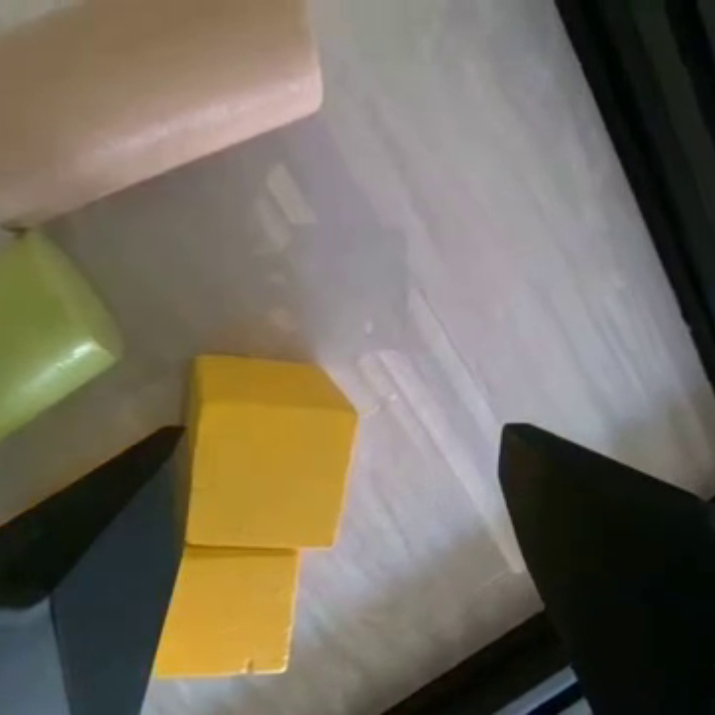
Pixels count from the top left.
**Measuring distance in pixels from the image's bottom edge, which of the yellow cube at x=267, y=451 or the tan cylinder at x=116, y=100 is farther?
[A] the tan cylinder
[B] the yellow cube**
A

**Which object has less sideways clearance from the picture's left border, the yellow cube at x=267, y=451 or the tan cylinder at x=116, y=100?
[A] the tan cylinder
[B] the yellow cube**
A

**Seen from the reverse side of a transparent slide of this photo, which side of the tan cylinder at x=116, y=100 is the yellow cube at x=267, y=451 on: left or right?
[A] right
[B] left**
B

